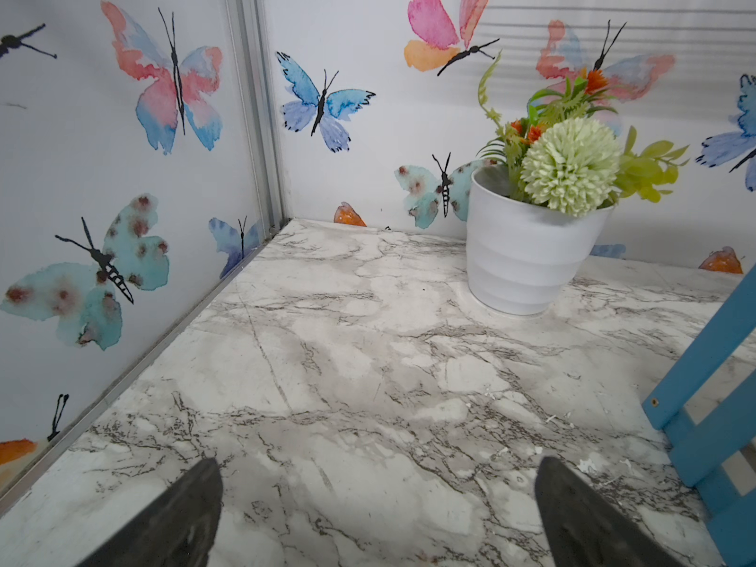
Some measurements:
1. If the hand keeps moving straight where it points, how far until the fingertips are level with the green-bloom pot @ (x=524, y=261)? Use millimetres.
approximately 200 mm
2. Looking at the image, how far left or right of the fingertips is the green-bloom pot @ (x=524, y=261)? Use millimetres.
right: 135 mm
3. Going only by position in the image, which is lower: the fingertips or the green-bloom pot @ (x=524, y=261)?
the fingertips
